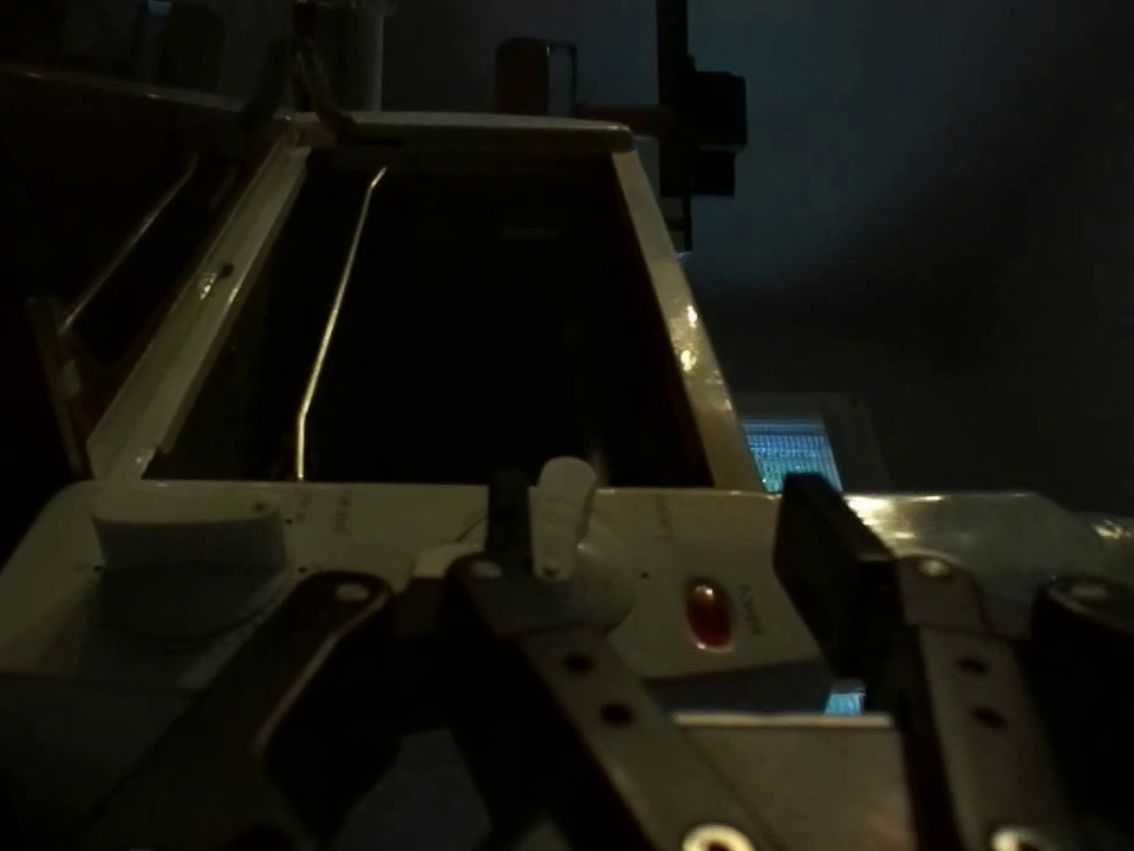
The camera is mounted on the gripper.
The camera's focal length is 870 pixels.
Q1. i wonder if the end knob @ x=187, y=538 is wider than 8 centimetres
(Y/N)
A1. N

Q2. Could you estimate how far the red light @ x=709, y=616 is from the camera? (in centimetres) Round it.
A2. 18

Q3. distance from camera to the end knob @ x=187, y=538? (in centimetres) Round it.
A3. 18

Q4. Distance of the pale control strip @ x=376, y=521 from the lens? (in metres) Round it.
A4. 0.20

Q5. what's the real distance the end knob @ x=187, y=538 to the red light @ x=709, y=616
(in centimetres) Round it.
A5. 11

